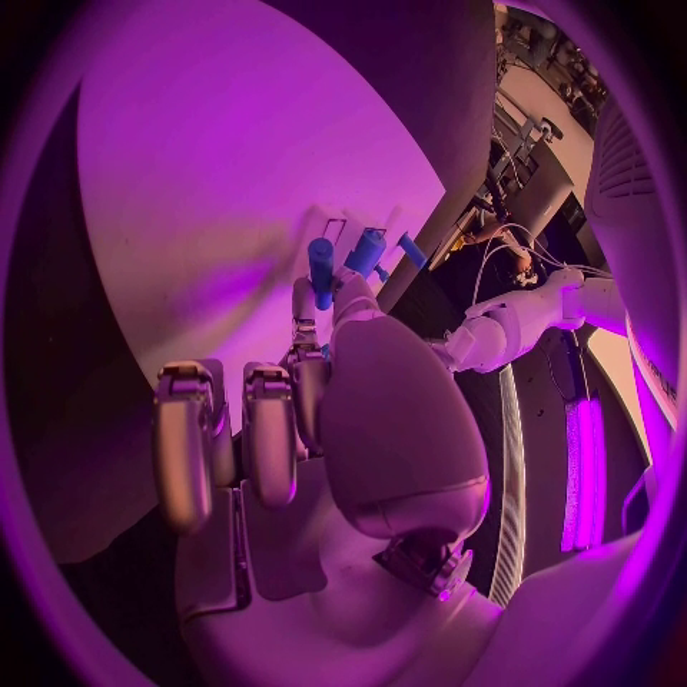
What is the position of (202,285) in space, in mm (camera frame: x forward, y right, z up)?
(81, -68, 23)

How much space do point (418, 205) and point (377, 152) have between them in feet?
0.460

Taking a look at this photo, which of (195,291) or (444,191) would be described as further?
(444,191)

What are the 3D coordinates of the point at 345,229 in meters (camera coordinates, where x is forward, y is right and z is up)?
(0.120, 0.005, 0.060)

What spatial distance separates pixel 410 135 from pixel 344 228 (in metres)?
0.084

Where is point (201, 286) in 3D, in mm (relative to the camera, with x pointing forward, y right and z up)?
(81, -68, 22)

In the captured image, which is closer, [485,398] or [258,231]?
[258,231]

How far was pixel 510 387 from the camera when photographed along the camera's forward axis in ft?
7.389

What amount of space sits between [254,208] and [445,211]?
16.98 inches

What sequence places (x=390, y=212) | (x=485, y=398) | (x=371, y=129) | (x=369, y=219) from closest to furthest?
(x=371, y=129)
(x=369, y=219)
(x=390, y=212)
(x=485, y=398)

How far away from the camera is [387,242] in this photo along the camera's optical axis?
0.204m

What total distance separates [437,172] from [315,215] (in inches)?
7.63

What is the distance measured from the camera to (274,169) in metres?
0.069

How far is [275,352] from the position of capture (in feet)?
0.674

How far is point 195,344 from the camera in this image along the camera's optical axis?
3.98 inches

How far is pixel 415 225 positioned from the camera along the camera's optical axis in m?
0.251

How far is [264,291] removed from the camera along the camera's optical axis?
0.405 feet

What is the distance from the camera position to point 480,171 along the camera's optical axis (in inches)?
13.06

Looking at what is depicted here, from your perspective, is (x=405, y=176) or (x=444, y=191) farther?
(x=444, y=191)

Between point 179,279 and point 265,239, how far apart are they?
0.047 m

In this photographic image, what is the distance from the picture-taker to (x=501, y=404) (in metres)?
2.214

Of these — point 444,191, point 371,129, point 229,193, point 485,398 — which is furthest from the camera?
point 485,398
